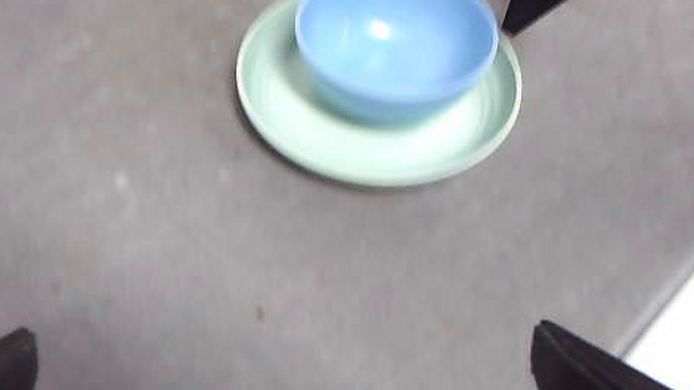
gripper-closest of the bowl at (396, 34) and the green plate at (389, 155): The green plate
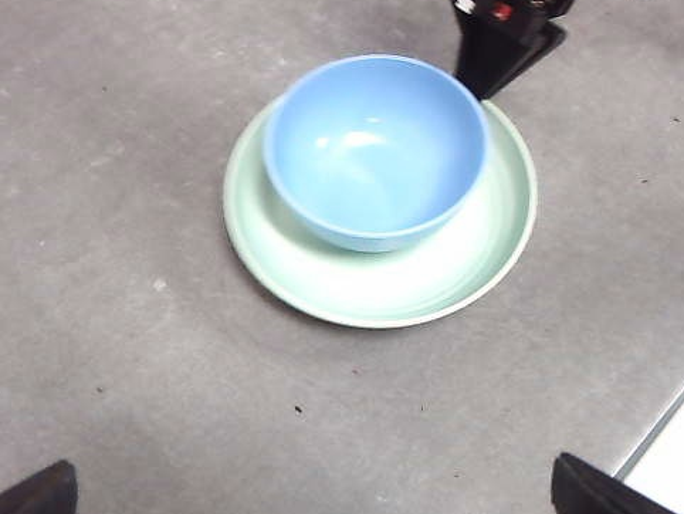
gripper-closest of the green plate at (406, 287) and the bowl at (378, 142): The green plate
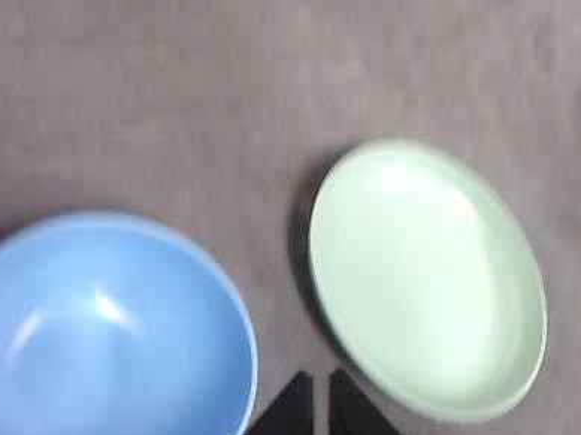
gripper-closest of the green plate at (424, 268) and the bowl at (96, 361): The bowl
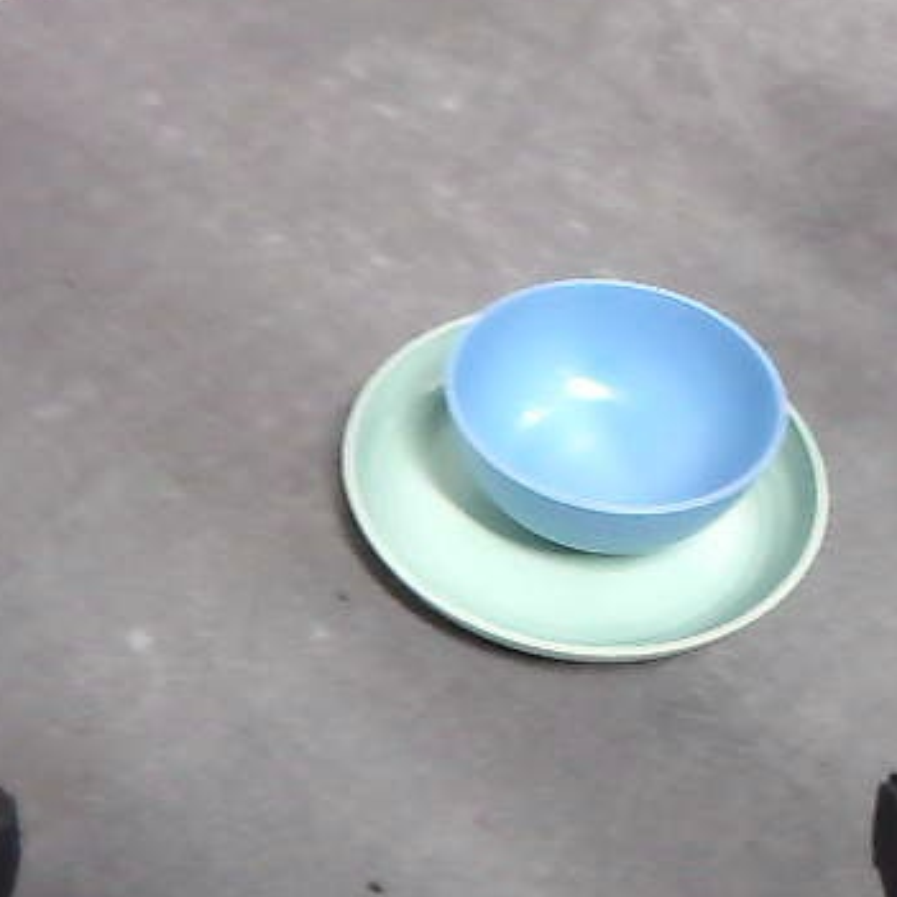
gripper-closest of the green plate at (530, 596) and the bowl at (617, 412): The green plate
